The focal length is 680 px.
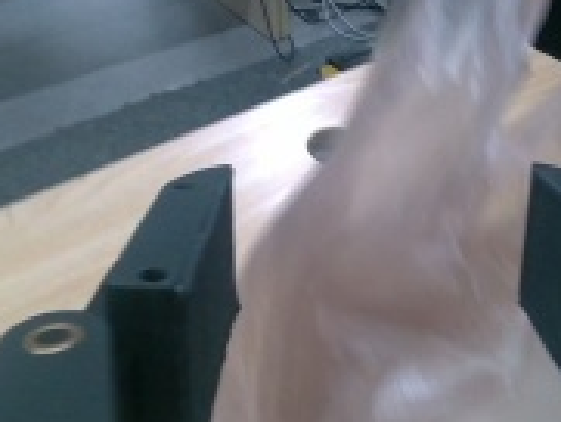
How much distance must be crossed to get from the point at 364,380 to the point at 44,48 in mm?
1888

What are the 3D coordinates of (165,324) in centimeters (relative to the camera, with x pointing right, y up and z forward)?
(-1.2, -1.2, 7.4)

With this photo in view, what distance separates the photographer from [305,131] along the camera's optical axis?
550 mm

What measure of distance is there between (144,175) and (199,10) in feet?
5.159

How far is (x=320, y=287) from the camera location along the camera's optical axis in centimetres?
13.9

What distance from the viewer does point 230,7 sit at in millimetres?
1962

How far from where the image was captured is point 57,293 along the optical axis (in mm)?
432

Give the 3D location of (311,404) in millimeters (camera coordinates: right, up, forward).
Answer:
(7, -40, 141)

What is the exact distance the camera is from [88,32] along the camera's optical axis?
6.223 feet

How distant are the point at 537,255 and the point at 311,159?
1.406 feet

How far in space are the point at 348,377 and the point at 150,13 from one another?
6.476ft

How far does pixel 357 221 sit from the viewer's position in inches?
5.44

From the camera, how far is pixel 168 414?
7.8 centimetres

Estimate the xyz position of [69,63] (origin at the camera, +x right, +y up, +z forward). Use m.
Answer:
(-0.551, 0.388, 1.776)

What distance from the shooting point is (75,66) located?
5.795 feet

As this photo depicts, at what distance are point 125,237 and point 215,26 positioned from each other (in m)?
1.545

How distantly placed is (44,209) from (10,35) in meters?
1.600

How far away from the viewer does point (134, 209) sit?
48.8 cm
